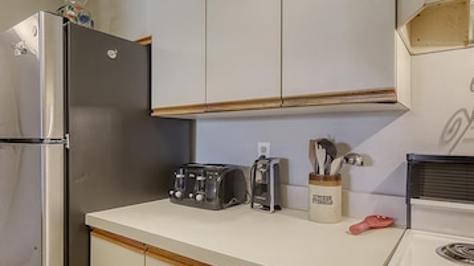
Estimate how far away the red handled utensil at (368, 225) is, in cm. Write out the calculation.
Endpoints: (348, 229), (393, 218)
Physical size ~ 17.6 cm
Size in the image = sqrt((393 - 348)**2 + (229 - 218)**2) = 46 px
Focal length ~ 300 px
Distance = focal length * physical size / size in the image = 300 * 17.6 / 46 = 114.8 cm
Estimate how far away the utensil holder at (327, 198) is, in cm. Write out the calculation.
Endpoints: (325, 174), (325, 223)
Physical size ~ 19.9 cm
Size in the image = 223 - 174 = 49 px
Distance = focal length * physical size / size in the image = 300 * 19.9 / 49 = 121.8 cm
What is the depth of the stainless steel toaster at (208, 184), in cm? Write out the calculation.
Endpoints: (169, 190), (248, 192)
Physical size ~ 39.6 cm
Size in the image = sqrt((248 - 169)**2 + (192 - 190)**2) = 79 px
Distance = focal length * physical size / size in the image = 300 * 39.6 / 79 = 150.4 cm
